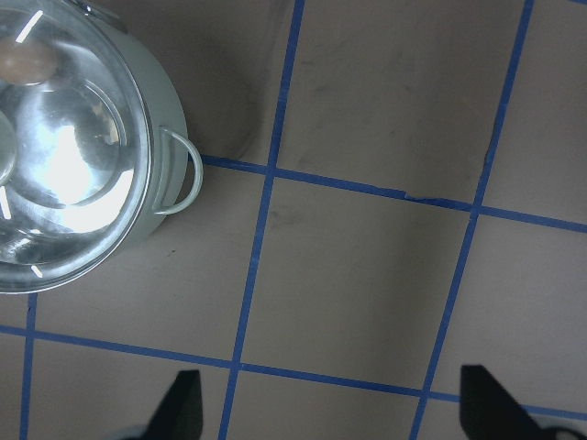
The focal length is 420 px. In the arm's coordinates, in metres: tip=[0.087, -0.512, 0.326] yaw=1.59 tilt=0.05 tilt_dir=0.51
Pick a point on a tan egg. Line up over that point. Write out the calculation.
Tan egg: pixel (27, 61)
Where the gripper would land: (300, 232)
Offset right in the image ≈ -0.244 m
Offset up in the image ≈ 0.171 m
Image right, in the arm's axes = (cos(yaw), sin(yaw)) = (cos(1.59), sin(1.59)) = (-0.019, 1.000)
Image up, in the arm's axes = (-sin(yaw), cos(yaw)) = (-1.000, -0.019)
Move = offset right × image right + offset up × image up = -0.244 × (-0.019, 1.000) + 0.171 × (-1.000, -0.019) = (-0.166, -0.247) m
Goal = tip + move = (0.087, -0.512) + (-0.166, -0.247) = (-0.079, -0.759) m
Distance to move = √((-0.166)² + (-0.247)²) = 0.298 m
Already lined up (within 0.02 m)? 0.298 ≥ 0.02, so no
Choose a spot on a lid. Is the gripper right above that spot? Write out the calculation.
Lid: pixel (76, 148)
Where the gripper would land: (300, 232)
Offset right in the image ≈ -0.217 m
Offset up in the image ≈ 0.094 m
Image right, in the arm's axes = (cos(yaw), sin(yaw)) = (cos(1.59), sin(1.59)) = (-0.019, 1.000)
Image up, in the arm's axes = (-sin(yaw), cos(yaw)) = (-1.000, -0.019)
Move = offset right × image right + offset up × image up = -0.217 × (-0.019, 1.000) + 0.094 × (-1.000, -0.019) = (-0.090, -0.219) m
Goal = tip + move = (0.087, -0.512) + (-0.090, -0.219) = (-0.003, -0.731) m
Distance to move = √((-0.090)² + (-0.219)²) = 0.237 m
Lined up (within 0.02 m)? 0.237 ≥ 0.02, so no
